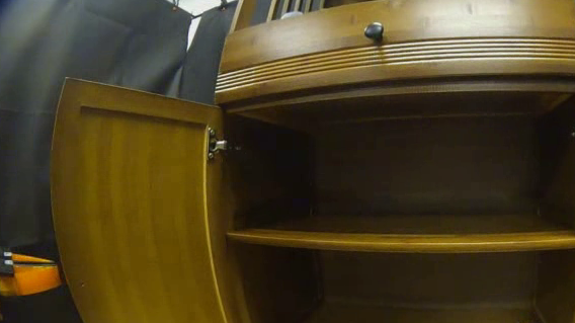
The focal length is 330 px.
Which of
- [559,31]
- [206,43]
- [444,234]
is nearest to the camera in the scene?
[559,31]

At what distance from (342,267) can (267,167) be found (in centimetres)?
41.9

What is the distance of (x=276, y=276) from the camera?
0.724 metres

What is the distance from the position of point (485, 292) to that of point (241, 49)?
2.913ft

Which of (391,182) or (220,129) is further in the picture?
(391,182)

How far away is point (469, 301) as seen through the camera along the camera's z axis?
71.5 centimetres

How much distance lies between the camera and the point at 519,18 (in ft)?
1.083

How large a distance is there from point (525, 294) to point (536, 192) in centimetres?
33.4

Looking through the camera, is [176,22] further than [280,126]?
Yes

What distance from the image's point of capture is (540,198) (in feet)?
1.889

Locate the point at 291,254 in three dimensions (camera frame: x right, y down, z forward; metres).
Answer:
(-0.002, 0.261, 0.798)

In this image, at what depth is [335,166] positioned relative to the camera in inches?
35.85

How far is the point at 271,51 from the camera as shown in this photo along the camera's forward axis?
0.521 meters

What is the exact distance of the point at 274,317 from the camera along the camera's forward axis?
2.237 feet

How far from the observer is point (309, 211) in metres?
0.909

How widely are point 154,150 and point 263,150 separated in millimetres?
298

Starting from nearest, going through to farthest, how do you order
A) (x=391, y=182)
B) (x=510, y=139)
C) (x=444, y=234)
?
(x=444, y=234), (x=510, y=139), (x=391, y=182)

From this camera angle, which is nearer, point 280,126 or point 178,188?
point 178,188

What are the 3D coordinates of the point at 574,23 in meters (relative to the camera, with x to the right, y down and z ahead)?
(0.370, -0.243, 0.287)

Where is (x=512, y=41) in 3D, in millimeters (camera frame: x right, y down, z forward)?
(282, -197, 334)

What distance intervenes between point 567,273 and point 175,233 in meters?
0.645

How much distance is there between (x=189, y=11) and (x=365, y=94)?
141.6 centimetres

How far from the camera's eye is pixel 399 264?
820 millimetres
